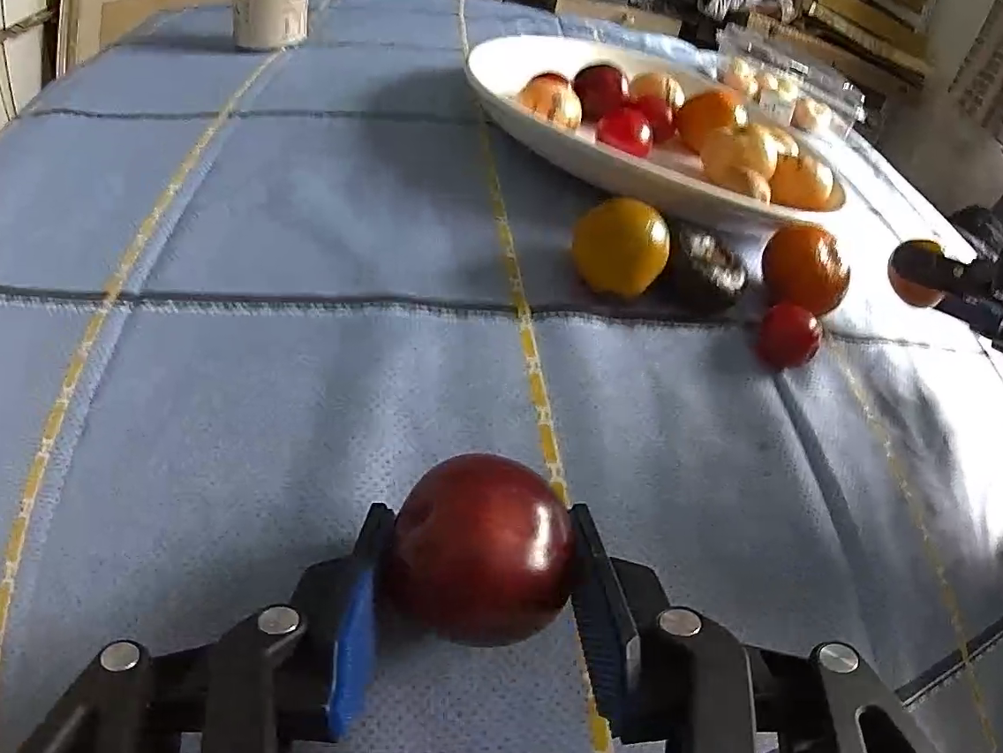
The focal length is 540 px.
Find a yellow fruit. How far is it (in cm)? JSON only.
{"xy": [618, 239], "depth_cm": 19.1}
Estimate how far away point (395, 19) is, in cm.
45.9
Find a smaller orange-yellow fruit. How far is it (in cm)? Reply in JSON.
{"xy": [549, 100], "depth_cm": 25.7}
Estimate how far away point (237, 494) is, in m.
0.13
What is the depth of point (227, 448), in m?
0.14
